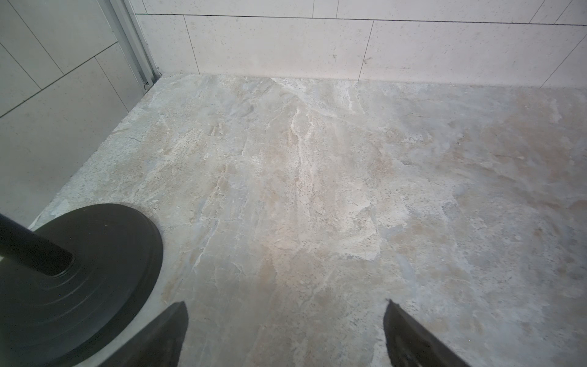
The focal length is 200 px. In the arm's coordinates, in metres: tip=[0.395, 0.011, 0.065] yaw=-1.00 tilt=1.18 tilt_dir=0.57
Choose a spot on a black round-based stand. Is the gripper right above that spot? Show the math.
Black round-based stand: at (80, 269)
Spot straight below the gripper: (285, 331)
Offset right in the picture ~ -0.149 m
Offset up in the picture ~ 0.034 m
Picture right, in the arm's axes = (cos(yaw), sin(yaw)) = (cos(-1.00), sin(-1.00)) = (0.540, -0.841)
Picture up, in the arm's axes = (-sin(yaw), cos(yaw)) = (0.841, 0.540)
Move = offset right * picture right + offset up * picture up = -0.149 * (0.540, -0.841) + 0.034 * (0.841, 0.540) = (-0.052, 0.144) m
New position = tip + move = (0.395, 0.011) + (-0.052, 0.144) = (0.343, 0.155) m
Distance to move = sqrt((-0.052)**2 + 0.144**2) = 0.153 m
Lined up (within 0.02 m)? 0.153 >= 0.02, so no
